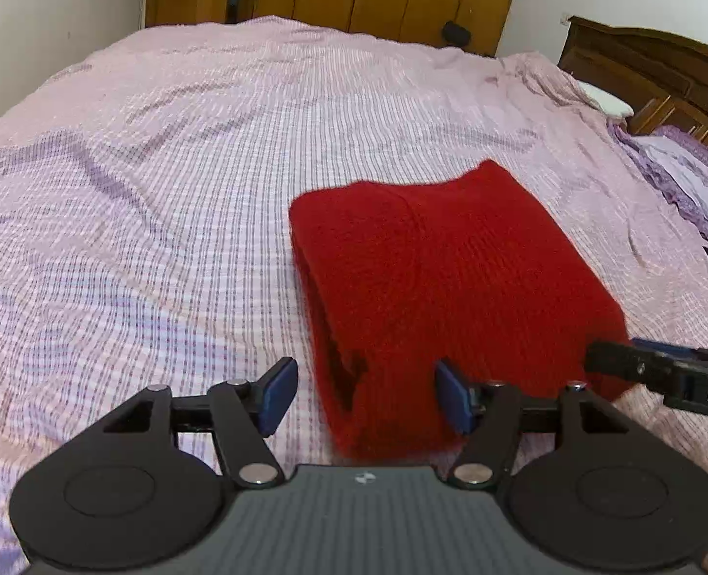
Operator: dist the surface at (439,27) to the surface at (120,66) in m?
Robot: 2.493 meters
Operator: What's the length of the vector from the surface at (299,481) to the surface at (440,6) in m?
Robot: 3.056 meters
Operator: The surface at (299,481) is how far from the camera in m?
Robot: 0.059 meters
